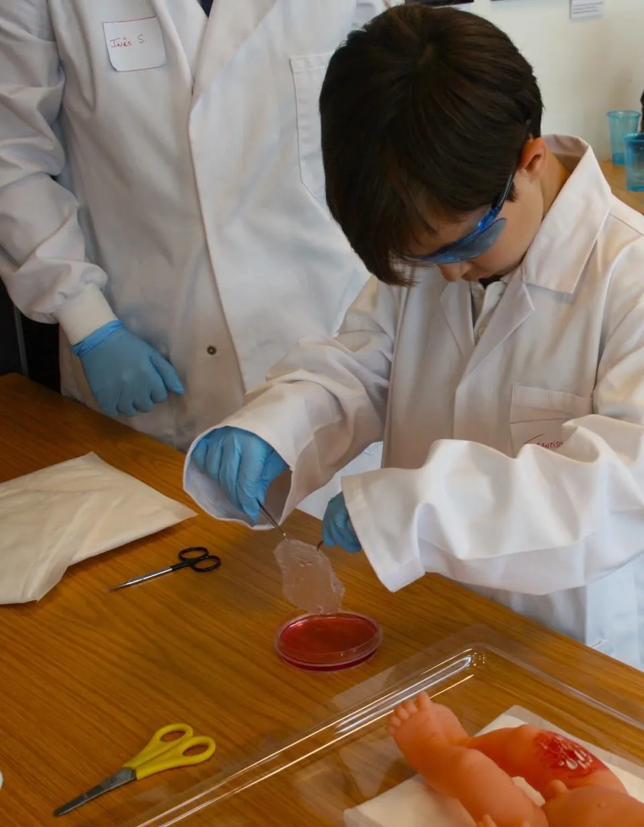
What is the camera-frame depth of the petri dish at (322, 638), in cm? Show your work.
Edges: (275, 645), (381, 639)
Actual span parallel to the image plane ≈ 10.4 cm
Span in pixels = √((381 - 275)² + (645 - 639)²) = 106 px
Focal length ≈ 1000 px
Distance from the camera = focal length · actual span / span in pixels = 1000 · 10.4 / 106 = 98.1 cm
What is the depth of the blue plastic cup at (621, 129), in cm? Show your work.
Edges: (622, 109), (622, 165)
Actual span parallel to the image plane ≈ 15.8 cm
Span in pixels = 165 - 109 = 56 px
Distance from the camera = focal length · actual span / span in pixels = 1000 · 15.8 / 56 = 282.1 cm
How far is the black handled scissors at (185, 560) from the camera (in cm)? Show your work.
Edges: (111, 588), (219, 566)
Actual span parallel to the image plane ≈ 12.6 cm
Span in pixels = √((219 - 111)² + (588 - 566)²) = 110 px
Distance from the camera = focal length · actual span / span in pixels = 1000 · 12.6 / 110 = 114.5 cm
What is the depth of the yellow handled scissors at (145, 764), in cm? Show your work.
Edges: (54, 810), (215, 748)
Actual span parallel to the image plane ≈ 14.4 cm
Span in pixels = √((215 - 54)² + (810 - 748)²) = 173 px
Distance from the camera = focal length · actual span / span in pixels = 1000 · 14.4 / 173 = 83.2 cm
